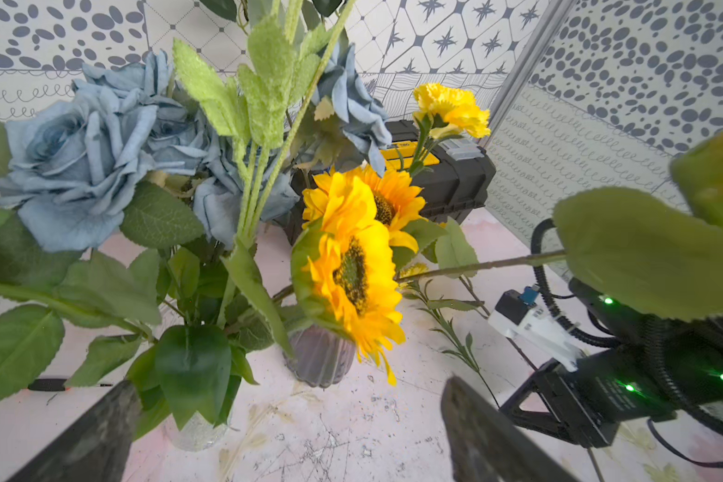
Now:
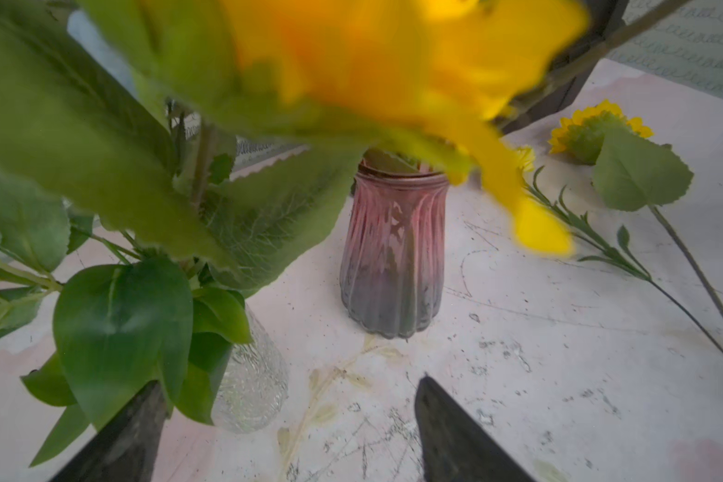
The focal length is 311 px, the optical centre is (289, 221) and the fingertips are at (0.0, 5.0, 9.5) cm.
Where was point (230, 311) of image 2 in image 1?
[241, 362]
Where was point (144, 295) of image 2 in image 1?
[204, 348]
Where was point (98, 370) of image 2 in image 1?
[181, 391]
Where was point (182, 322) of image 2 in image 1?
[225, 368]
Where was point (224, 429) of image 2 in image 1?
[175, 447]
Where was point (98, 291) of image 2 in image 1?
[181, 343]
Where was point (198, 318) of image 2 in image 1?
[232, 365]
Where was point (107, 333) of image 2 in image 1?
[185, 369]
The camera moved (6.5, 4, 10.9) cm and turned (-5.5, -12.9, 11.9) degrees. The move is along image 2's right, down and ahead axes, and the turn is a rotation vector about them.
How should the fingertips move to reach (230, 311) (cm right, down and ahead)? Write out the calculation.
Match in image 1: (241, 362)
Lens distortion: small
Corrected for the turn = (241, 362) rotated by (5.5, 12.9, -11.9) degrees = (337, 327)
Shift in x = 337 − 230 = 107 px
Pixels from centre = 337 − 289 = 48 px
Depth = (focal length × move right − pixels from centre × move ahead) ÷ shift = (311 × 6.5 − 48 × 10.9) ÷ 107 = (2021.5 − 523.2) ÷ 107 = 1498.3 ÷ 107 = 14.0 cm
Right of the camera ≈ -2.7 cm
Down from the camera ≈ 3.8 cm
Offset = (right, down, depth) − fingertips = (-2.7, 3.8, 14.0) − (0.0, 5.0, 9.5) = (-2.7, -1.2, 4.5) cm
If I closed now, would that point be between the fingertips? no
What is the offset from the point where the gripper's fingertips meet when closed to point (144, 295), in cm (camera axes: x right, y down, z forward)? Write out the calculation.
Match in image 1: (204, 348)
Lens distortion: small
Corrected for the turn = (204, 348) rotated by (5.5, 12.9, -11.9) degrees = (300, 318)
Shift in x = 300 − 144 = 156 px
Pixels from centre = 300 − 289 = 11 px
Depth = (focal length × move right − pixels from centre × move ahead) ÷ shift = (311 × 6.5 − 11 × 10.9) ÷ 156 = (2021.5 − 119.9) ÷ 156 = 1901.6 ÷ 156 = 12.2 cm
Right of the camera ≈ -5.7 cm
Down from the camera ≈ 2.7 cm
Offset = (right, down, depth) − fingertips = (-5.7, 2.7, 12.2) − (0.0, 5.0, 9.5) = (-5.7, -2.3, 2.7) cm
If I closed now, would that point be between the fingertips? no
